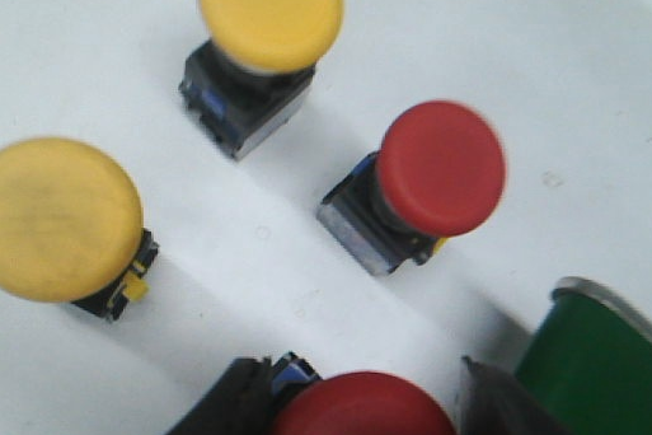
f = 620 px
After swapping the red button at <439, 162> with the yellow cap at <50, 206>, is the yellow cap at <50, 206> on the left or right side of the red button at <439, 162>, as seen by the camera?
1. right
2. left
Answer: 1
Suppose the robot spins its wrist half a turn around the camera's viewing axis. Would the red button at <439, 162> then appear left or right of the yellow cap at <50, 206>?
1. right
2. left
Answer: 2
